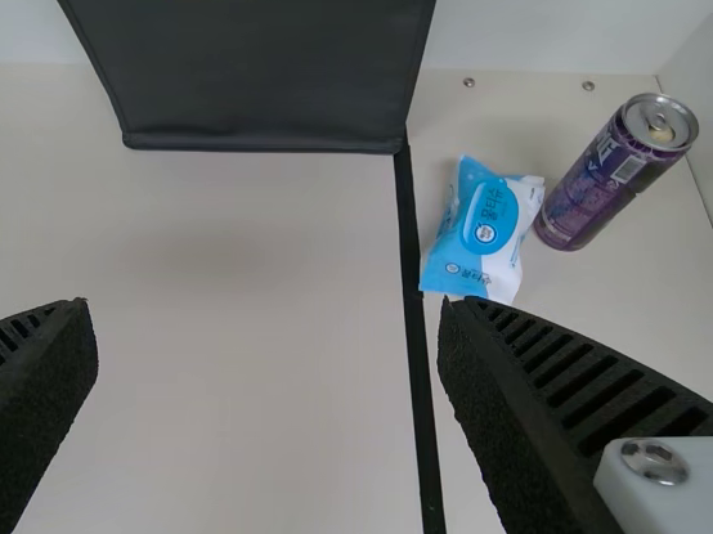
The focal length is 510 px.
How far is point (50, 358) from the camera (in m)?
0.09
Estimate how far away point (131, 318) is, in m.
0.46
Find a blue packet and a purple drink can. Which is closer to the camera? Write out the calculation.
Blue packet: at (474, 260), depth ≈ 43.4 cm
Purple drink can: at (651, 131), depth ≈ 36.4 cm
Depths: 36.4 < 43.4
Closer: purple drink can
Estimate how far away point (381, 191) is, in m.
0.52
